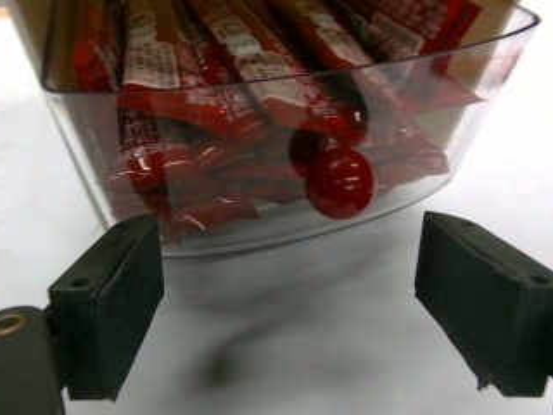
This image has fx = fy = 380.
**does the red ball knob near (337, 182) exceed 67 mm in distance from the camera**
yes

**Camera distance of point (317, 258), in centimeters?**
about 14.6 cm

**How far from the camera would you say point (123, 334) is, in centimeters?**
about 7.2 cm

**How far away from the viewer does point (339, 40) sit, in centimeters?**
about 12.0 cm

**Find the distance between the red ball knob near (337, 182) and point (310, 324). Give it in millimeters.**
about 61 mm

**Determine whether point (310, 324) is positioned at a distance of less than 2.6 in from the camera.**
no

